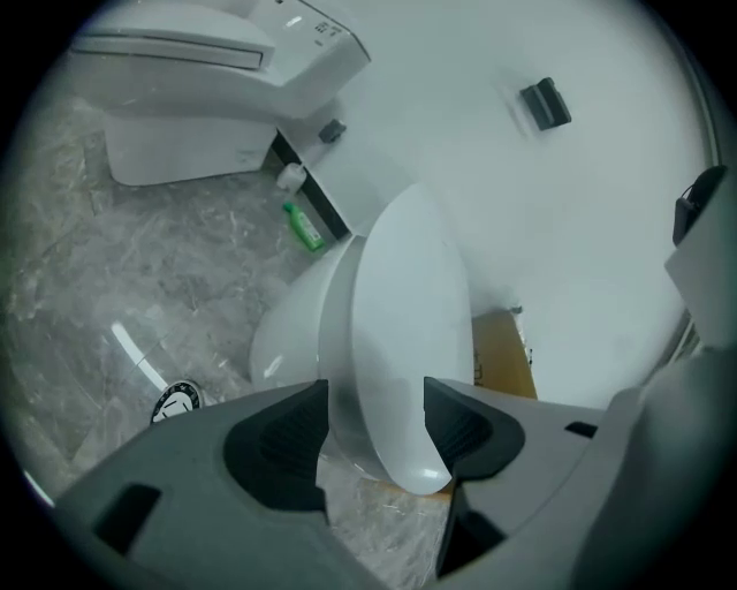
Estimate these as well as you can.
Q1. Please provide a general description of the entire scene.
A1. A gripper with dark fingertips is positioned around the upright edge of a smooth white lidded fixture. The floor is grey and marbled, with a green bottle and a round black-and-white object on it, while a white appliance stands against the pale wall. Small dark fittings are attached to the wall, and a piece of brown cardboard is visible behind the fixture.

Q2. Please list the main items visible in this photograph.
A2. Gripper, white lidded fixture, white appliance, green bottle, cardboard, round black-and-white object, wall-mounted dark fittings.

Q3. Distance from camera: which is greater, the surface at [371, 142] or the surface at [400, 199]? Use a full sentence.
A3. Of the surface at [371, 142] and the surface at [400, 199], the one sitting further away is the surface at [371, 142].

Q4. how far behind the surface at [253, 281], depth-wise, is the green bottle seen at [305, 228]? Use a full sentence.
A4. The extra depth of the green bottle seen at [305, 228] over the surface at [253, 281] is 18.4 cm.

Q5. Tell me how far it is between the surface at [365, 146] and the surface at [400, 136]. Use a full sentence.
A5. The distance of the surface at [365, 146] from the surface at [400, 136] is about 14.3 cm.

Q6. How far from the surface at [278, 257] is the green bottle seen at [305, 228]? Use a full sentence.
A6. A string stretched from the green bottle seen at [305, 228] to the surface at [278, 257] would measure 17.9 cm.

